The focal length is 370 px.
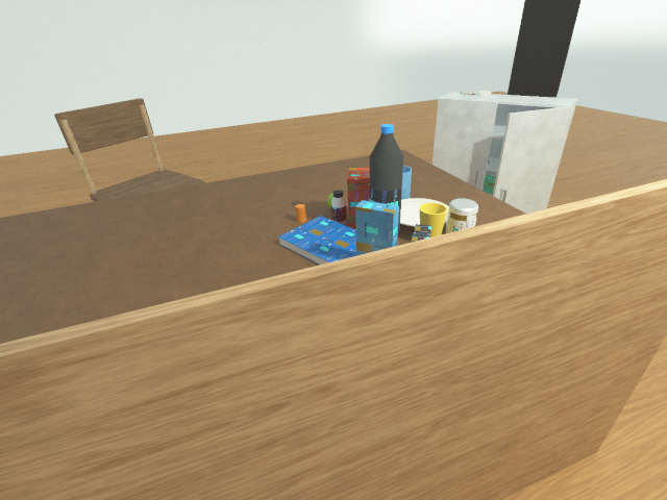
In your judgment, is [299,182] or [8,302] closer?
[8,302]

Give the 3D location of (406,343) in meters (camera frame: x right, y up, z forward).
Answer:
(0.105, -0.133, 0.524)

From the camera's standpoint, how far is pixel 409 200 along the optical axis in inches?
47.95

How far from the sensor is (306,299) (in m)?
0.420

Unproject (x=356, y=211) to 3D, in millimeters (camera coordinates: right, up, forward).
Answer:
(53, 86, 833)

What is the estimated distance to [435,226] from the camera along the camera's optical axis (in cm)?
96.4

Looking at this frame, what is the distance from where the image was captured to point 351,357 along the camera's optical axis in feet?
1.633

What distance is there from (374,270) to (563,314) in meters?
0.415

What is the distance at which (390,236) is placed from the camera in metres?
0.824

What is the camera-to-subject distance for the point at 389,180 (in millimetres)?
938

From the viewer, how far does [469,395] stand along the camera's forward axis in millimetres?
662

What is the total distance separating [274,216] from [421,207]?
48.7 centimetres

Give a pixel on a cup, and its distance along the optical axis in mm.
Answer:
(433, 218), 949 mm

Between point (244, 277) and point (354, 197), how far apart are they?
15.09 inches

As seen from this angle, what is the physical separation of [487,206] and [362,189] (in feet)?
1.472

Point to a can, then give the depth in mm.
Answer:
[462,215], 951 mm

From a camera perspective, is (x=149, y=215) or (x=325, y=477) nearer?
(x=325, y=477)

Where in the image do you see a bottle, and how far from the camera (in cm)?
(386, 171), 92.5 cm

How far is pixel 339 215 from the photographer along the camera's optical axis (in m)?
1.112

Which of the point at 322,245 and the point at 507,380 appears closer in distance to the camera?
the point at 507,380
